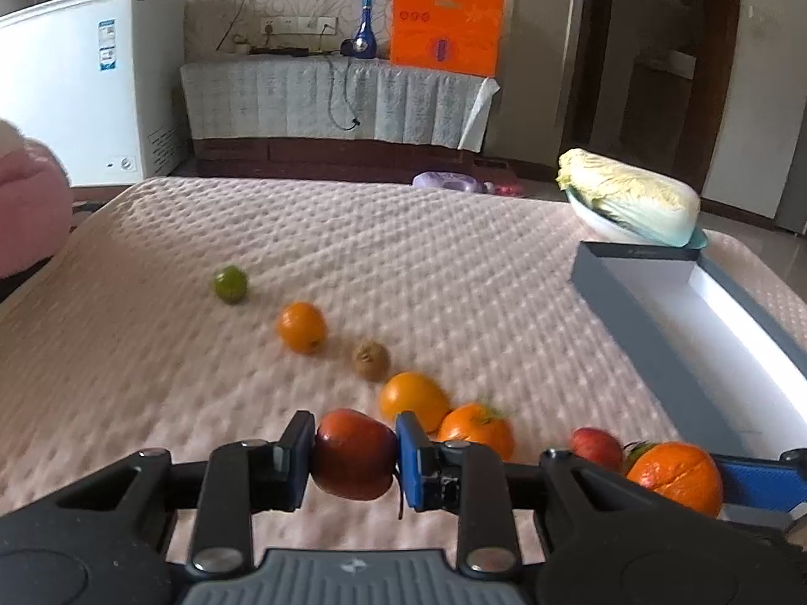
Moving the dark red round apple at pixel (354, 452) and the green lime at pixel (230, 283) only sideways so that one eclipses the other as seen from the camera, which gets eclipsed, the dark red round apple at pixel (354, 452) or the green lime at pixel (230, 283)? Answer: The green lime.
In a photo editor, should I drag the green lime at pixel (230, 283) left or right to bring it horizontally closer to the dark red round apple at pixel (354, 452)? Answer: Right.
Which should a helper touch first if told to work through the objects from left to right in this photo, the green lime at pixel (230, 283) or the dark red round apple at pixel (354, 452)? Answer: The green lime.
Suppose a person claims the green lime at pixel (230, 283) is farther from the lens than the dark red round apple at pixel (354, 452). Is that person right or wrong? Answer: Right.
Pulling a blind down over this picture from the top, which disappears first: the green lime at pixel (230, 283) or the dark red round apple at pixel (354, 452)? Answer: The green lime.
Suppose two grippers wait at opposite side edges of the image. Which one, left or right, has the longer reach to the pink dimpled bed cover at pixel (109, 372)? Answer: Right.
